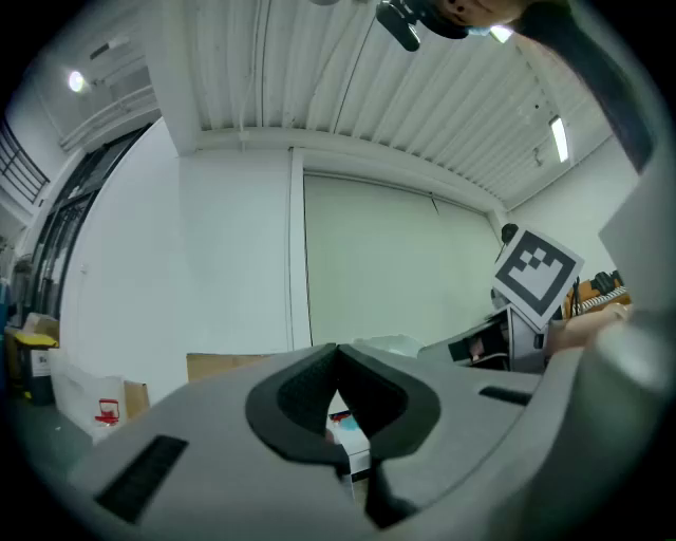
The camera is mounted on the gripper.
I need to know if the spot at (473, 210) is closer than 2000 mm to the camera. no
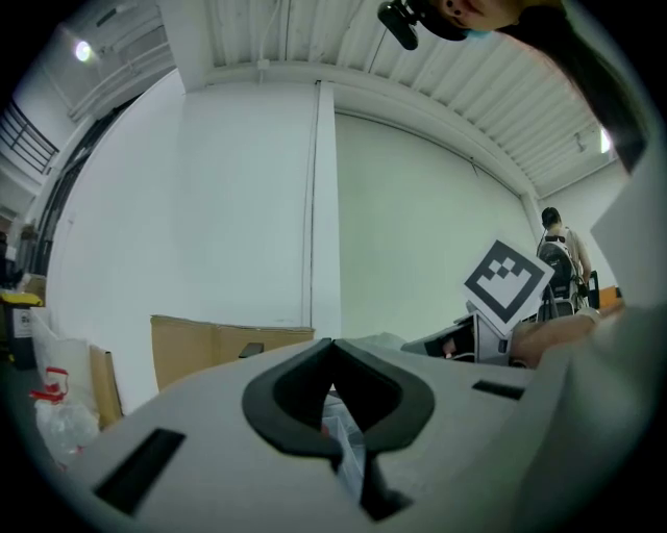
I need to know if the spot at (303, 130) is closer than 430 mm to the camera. no
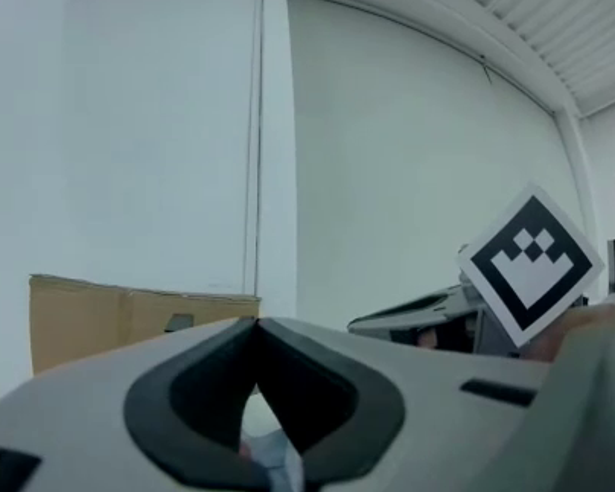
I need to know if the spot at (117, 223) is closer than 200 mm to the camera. no
